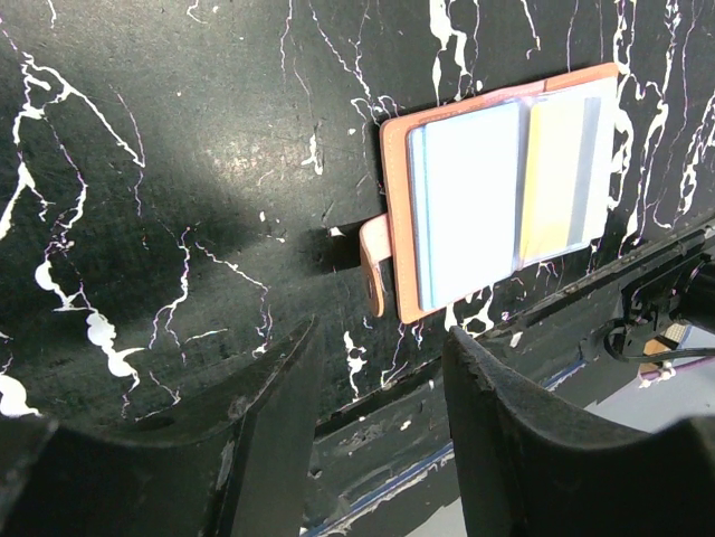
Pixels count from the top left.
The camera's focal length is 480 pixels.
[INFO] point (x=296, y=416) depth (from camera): 10.8 cm
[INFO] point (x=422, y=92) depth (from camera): 21.2 cm
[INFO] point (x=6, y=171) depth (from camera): 14.7 cm
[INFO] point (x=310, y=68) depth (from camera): 18.2 cm
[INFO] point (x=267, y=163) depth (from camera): 18.7 cm
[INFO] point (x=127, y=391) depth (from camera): 18.9 cm
